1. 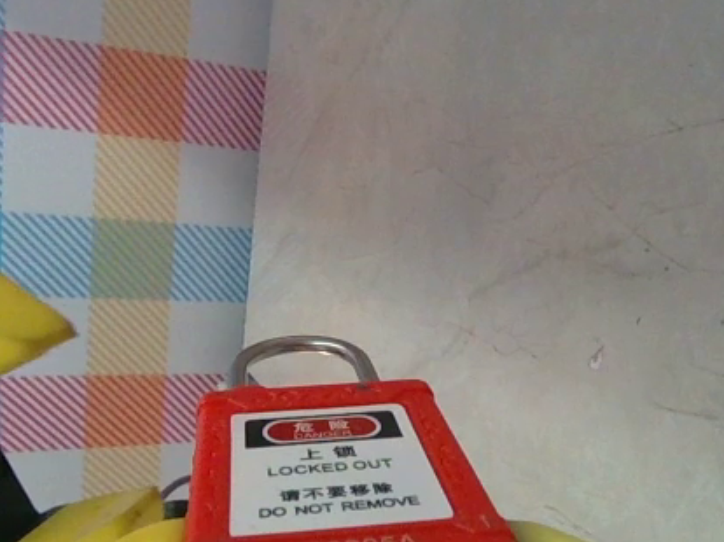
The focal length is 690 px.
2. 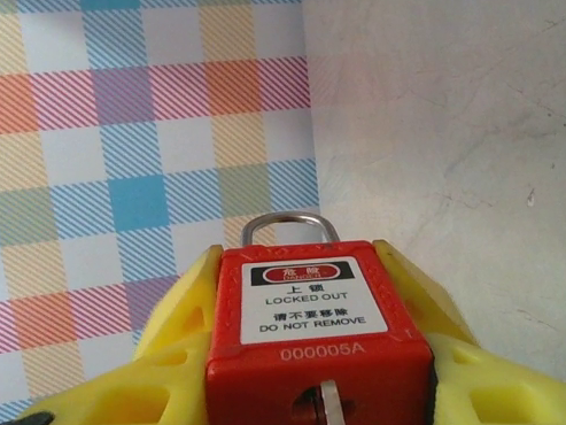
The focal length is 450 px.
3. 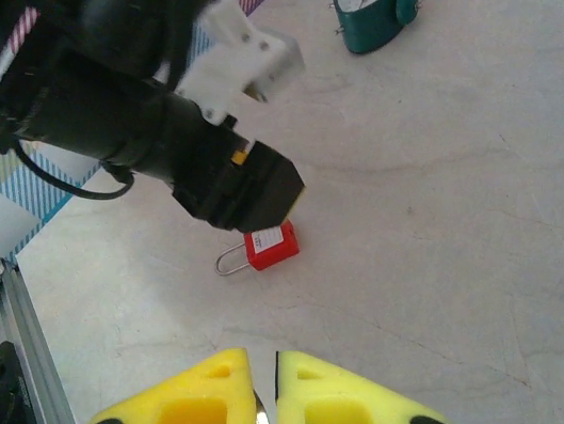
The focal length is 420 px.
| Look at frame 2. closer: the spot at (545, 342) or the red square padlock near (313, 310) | the red square padlock near (313, 310) |
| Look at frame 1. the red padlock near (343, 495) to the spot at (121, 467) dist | 76.6 cm |
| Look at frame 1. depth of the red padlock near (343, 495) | 8.3 cm |
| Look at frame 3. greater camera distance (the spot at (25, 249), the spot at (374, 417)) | the spot at (25, 249) |
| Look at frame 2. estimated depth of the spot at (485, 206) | 28.8 cm |
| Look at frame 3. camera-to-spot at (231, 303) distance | 39.3 cm |
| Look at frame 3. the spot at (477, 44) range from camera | 44.1 cm |
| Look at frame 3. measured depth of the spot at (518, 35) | 42.4 cm |
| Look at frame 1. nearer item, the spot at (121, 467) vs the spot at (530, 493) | the spot at (530, 493) |
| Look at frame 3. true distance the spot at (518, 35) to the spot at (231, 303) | 38.3 cm |
